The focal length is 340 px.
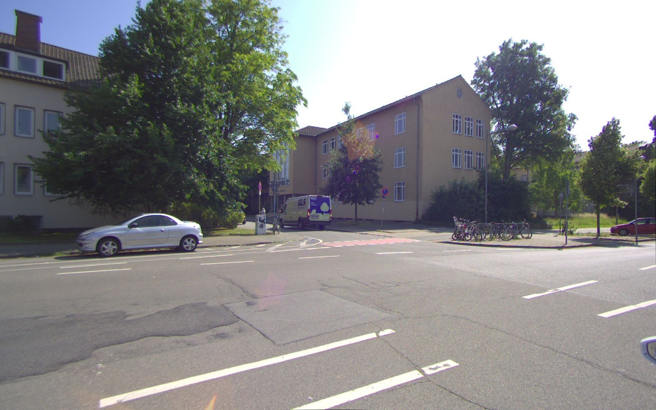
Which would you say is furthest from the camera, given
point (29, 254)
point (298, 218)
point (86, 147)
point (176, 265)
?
point (298, 218)

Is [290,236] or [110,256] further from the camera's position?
[290,236]

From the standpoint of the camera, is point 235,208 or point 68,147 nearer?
point 68,147

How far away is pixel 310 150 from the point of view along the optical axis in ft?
173

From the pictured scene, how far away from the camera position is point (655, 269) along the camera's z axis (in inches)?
340

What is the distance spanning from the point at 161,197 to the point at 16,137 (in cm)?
748

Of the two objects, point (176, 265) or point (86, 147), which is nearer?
point (176, 265)

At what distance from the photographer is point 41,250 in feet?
35.5

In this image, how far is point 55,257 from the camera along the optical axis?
381 inches

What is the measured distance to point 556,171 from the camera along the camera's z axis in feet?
182

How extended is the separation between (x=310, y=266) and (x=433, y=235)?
13047mm

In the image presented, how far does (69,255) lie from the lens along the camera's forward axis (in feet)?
33.3

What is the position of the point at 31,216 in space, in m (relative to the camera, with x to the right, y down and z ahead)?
(-14.35, 0.41, 16.16)

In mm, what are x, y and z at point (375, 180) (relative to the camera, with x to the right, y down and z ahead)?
(4270, -2416, 32015)

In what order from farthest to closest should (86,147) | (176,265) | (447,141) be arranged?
(447,141) > (86,147) > (176,265)

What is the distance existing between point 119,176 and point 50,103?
830 centimetres

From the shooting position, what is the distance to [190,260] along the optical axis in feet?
30.3

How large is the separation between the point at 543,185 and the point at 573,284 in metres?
55.4

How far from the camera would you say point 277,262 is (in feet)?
29.3

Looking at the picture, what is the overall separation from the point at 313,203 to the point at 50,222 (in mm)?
15248

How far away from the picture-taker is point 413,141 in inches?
1365

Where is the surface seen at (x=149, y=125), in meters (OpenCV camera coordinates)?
(-7.51, -3.27, 13.96)

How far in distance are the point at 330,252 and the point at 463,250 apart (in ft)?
16.6
